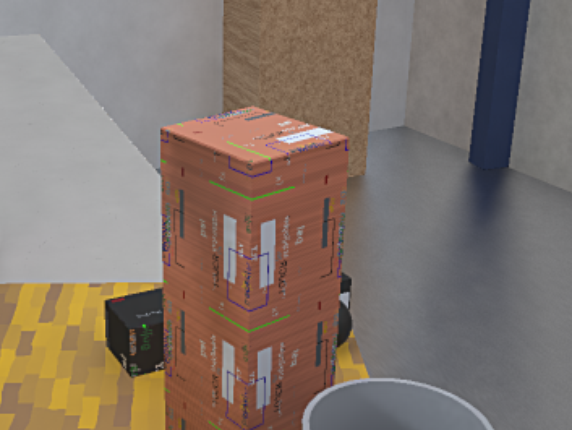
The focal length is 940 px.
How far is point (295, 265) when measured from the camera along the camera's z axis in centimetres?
47.4

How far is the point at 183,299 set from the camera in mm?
502

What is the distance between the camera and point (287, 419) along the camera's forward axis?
0.51 meters

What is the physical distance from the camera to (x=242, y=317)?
0.47m

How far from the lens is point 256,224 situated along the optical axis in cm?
44.6

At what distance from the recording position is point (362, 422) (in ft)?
1.58
